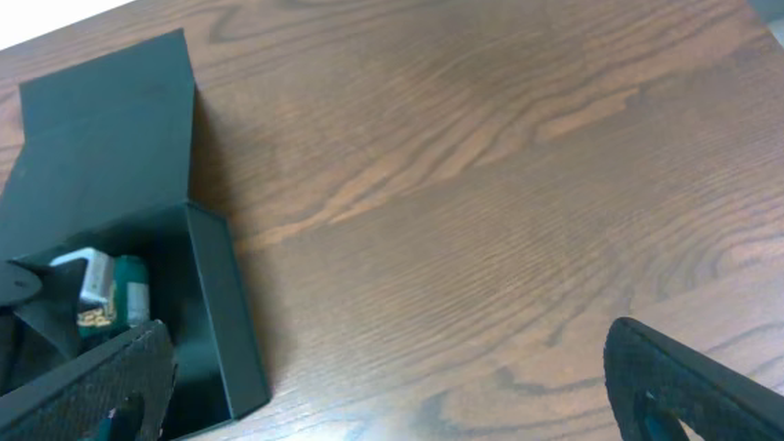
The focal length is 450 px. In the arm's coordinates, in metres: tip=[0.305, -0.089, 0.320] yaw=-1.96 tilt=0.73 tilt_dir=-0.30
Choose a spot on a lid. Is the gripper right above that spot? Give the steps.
Lid: pixel (102, 164)
Where the gripper would land: (413, 335)
Offset right in the image: about -0.295 m
Offset up in the image: about 0.155 m
Image right, in the arm's axes = (cos(yaw), sin(yaw)) = (cos(-1.96), sin(-1.96)) = (-0.379, -0.925)
Image up, in the arm's axes = (-sin(yaw), cos(yaw)) = (0.925, -0.379)
Move = offset right * image right + offset up * image up = -0.295 * (-0.379, -0.925) + 0.155 * (0.925, -0.379) = (0.255, 0.214) m
Target = tip + move = (0.305, -0.089) + (0.255, 0.214) = (0.560, 0.125) m
Distance to move = sqrt(0.255^2 + 0.214^2) = 0.333 m
Lined up (within 0.02 m)? 0.333 >= 0.02, so no
